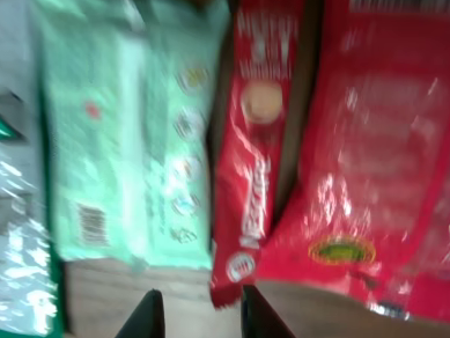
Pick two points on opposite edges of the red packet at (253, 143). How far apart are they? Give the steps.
Physical size ≈ 2.6 cm
Endpoints: (223, 139), (280, 147)
Size in pixels = √((280 - 223)² + (147 - 139)²) = 58 px
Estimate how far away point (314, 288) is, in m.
0.206
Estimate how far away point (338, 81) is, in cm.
14.8
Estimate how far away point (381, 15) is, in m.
0.139
